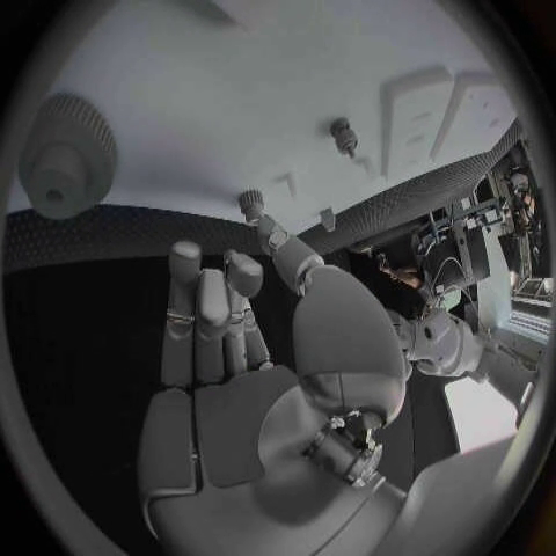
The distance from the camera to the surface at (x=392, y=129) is 7.3 cm.
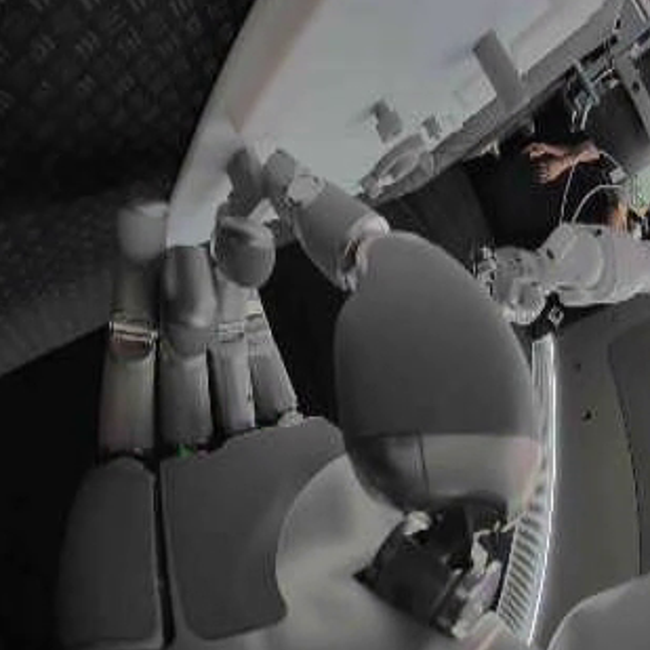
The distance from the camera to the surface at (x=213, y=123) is 8.5 cm.
